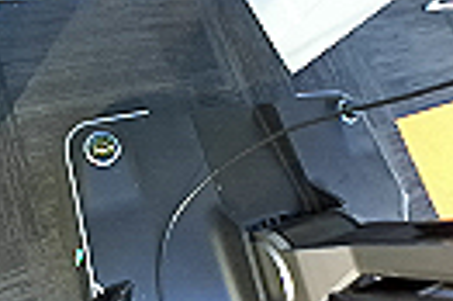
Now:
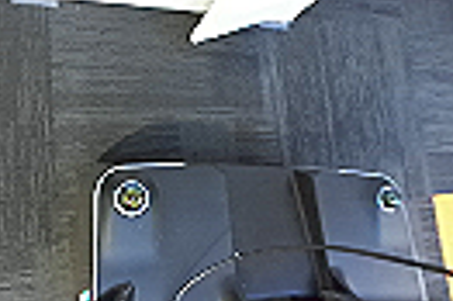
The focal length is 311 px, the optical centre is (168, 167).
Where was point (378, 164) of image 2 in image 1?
hidden
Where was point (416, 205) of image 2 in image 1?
[383, 132]
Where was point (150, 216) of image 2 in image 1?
[125, 162]
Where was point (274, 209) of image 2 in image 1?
[247, 142]
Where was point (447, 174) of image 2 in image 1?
[403, 98]
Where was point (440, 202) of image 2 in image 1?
[403, 124]
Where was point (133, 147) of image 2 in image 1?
hidden
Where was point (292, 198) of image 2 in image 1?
[261, 130]
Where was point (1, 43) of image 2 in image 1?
out of view
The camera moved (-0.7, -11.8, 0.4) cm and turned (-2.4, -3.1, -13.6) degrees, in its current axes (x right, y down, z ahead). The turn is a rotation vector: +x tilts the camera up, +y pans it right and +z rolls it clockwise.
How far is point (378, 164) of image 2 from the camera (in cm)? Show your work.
In image 1: hidden, so can't triangulate
Depth by eye ≈ 107.2 cm
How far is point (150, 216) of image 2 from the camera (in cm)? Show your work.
In image 1: (125, 162)
Lens distortion: small
With the camera's turn undone = (125, 162) rotated by (2.4, 3.1, 13.6) degrees = (146, 141)
Disparity in y = 141 − 216 = -75 px
Pixels from centre = 141 − 167 = -26 px
Depth = (focal length × move down − pixels from centre × move ahead) ÷ disparity = (311 × (-11.8) − (-26) × 0.4) ÷ (-75) = (-3669.8 − (-10.4)) ÷ (-75) = -3659.4 ÷ (-75) = 48.8 cm
